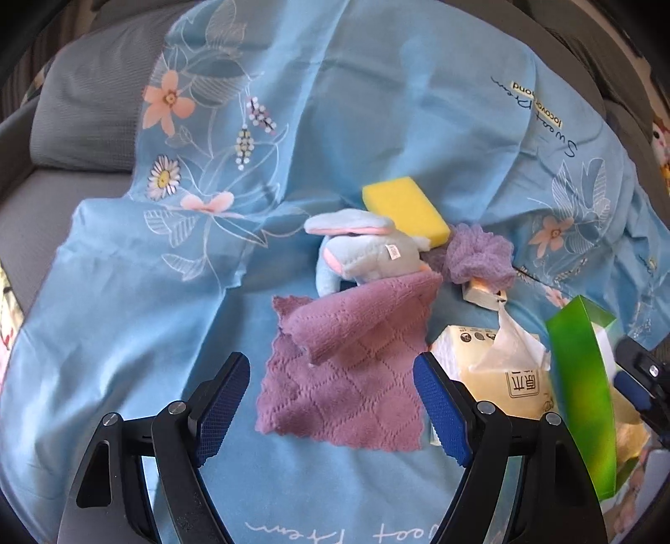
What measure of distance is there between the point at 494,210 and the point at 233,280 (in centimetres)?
31.3

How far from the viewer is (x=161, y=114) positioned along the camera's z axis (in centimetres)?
22.7

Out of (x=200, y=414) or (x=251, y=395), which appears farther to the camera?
(x=251, y=395)

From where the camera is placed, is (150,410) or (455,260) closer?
(150,410)

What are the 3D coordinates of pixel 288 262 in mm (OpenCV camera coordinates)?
(-42, -22, 243)

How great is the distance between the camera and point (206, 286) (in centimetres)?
20.8

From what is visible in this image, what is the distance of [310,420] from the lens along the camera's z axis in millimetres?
159

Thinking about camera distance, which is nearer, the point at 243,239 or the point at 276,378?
the point at 276,378

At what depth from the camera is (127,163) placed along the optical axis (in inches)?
10.51

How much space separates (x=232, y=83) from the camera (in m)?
0.236

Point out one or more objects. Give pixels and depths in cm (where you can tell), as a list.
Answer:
- light blue flowered sheet (126, 293): 18.3 cm
- grey sofa (76, 125)
- pale blue plush toy (364, 255): 18.0 cm
- yellow sponge (404, 211): 25.2 cm
- small cream packet (484, 293): 25.1 cm
- lilac scrunchie (482, 257): 24.3 cm

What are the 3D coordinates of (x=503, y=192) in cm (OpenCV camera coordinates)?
(21.6, -11.9, 25.9)

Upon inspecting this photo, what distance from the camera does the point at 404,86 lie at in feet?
0.732

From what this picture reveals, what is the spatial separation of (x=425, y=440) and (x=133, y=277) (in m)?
0.290

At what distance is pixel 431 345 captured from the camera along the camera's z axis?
21.6 centimetres

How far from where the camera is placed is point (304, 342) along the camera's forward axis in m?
0.166

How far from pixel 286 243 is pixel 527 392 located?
24.6 centimetres

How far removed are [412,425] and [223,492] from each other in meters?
0.147
